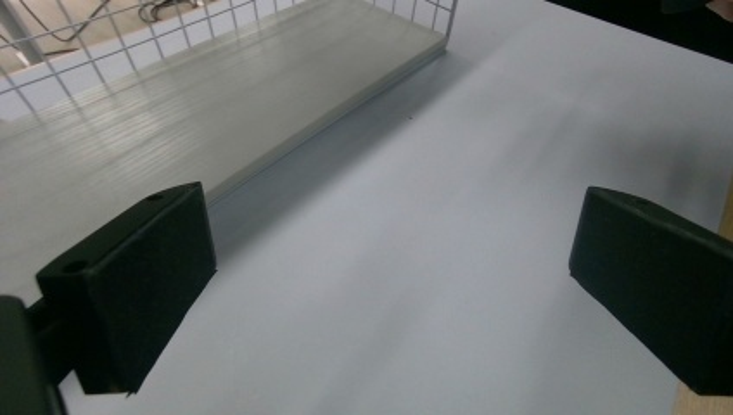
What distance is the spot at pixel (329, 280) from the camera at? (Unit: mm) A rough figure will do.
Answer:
211
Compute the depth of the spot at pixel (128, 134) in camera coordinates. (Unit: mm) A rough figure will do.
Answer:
255
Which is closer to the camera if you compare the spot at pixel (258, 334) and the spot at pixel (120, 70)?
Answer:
spot at pixel (258, 334)
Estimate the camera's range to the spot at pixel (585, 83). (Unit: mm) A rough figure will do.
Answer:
353
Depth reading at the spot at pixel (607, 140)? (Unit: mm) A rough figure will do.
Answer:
304
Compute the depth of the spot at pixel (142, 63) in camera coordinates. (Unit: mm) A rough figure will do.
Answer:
321
